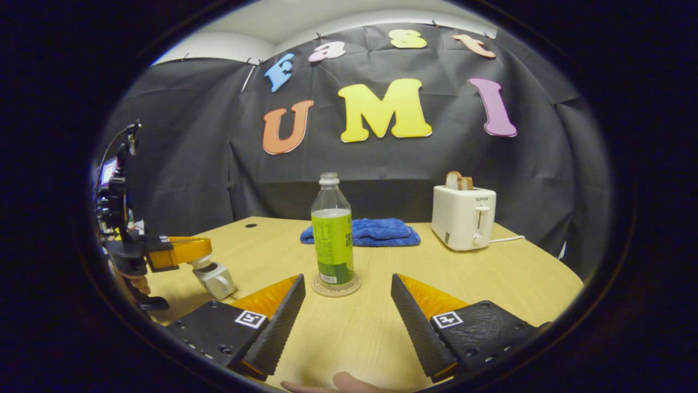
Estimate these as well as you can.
### The spot at pixel (372, 84) is further than the spot at pixel (479, 132) by how much? A rough figure will do. Answer in a sentence.
The depth gap between the spot at pixel (479, 132) and the farther spot at pixel (372, 84) is 15 cm.

### Compute the norm of the vector from the spot at pixel (307, 243) to the spot at pixel (403, 246). A rough figure will do. Answer in a sentence.
As the crow flies, the spot at pixel (307, 243) to the spot at pixel (403, 246) is 26 cm.

### What's the 3D distance the spot at pixel (257, 173) to the coaster near (336, 292)? A rough figure will do. Answer in a sentence.
The direct distance between the spot at pixel (257, 173) and the coaster near (336, 292) works out to 87 cm.

